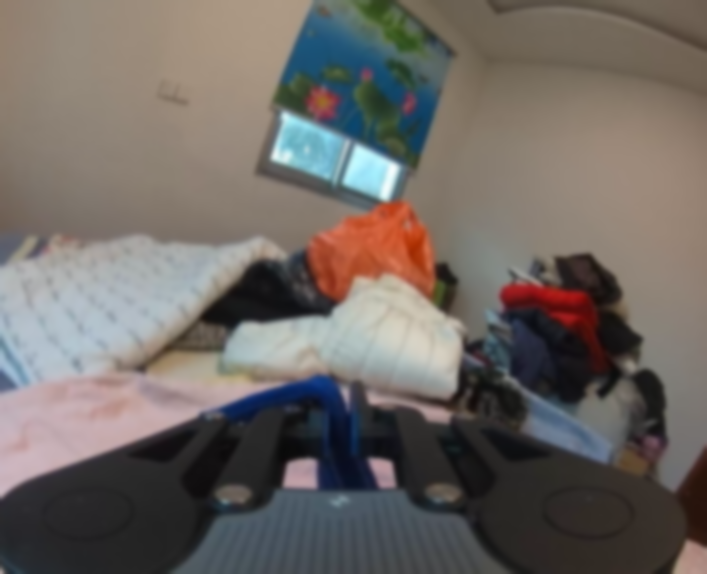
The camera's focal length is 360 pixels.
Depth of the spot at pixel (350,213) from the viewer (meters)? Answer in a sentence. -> The spot at pixel (350,213) lies at roughly 2.27 m from the camera.
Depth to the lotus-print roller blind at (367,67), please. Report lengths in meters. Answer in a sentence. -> From where the picture was taken, the lotus-print roller blind at (367,67) is about 1.91 m away.
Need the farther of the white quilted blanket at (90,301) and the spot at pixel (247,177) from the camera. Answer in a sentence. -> Of the two, the white quilted blanket at (90,301) and the spot at pixel (247,177), the farther is the spot at pixel (247,177).
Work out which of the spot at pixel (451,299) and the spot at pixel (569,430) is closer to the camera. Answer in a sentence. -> Of the spot at pixel (569,430) and the spot at pixel (451,299), the one nearer the lens is the spot at pixel (569,430).
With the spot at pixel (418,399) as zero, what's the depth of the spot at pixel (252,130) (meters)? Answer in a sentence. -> The front-to-back separation from the spot at pixel (418,399) back to the spot at pixel (252,130) is 1.02 m.
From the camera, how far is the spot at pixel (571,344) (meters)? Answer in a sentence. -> In camera coordinates, the spot at pixel (571,344) has a depth of 1.38 m.
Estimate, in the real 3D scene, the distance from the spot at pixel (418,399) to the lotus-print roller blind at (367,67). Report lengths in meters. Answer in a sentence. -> The lotus-print roller blind at (367,67) lies at a distance from the spot at pixel (418,399) of about 2.01 m.
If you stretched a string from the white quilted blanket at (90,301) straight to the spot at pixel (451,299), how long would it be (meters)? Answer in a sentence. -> In the real scene, the white quilted blanket at (90,301) and the spot at pixel (451,299) are separated by 2.38 m, point to point.
